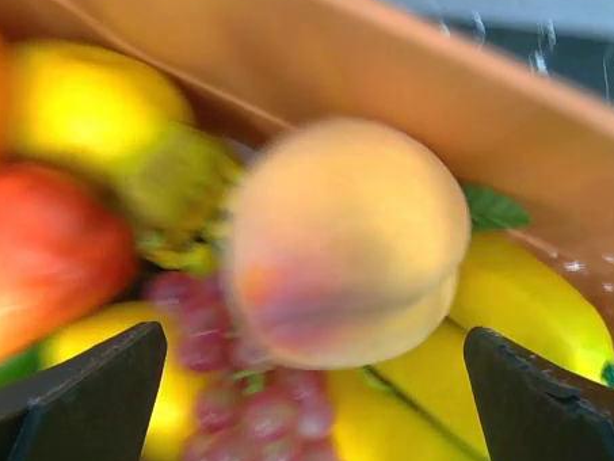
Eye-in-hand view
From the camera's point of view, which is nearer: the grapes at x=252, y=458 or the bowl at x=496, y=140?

The bowl

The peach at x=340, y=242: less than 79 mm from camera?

Nope

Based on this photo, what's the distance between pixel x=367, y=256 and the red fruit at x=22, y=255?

117 mm

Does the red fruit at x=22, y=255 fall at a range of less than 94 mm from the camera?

Nope

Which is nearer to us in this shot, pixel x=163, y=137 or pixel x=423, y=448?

Pixel x=423, y=448

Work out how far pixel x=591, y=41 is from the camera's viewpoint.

283 mm

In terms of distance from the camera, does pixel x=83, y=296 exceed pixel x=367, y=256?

Yep

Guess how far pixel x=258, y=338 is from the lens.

148 mm

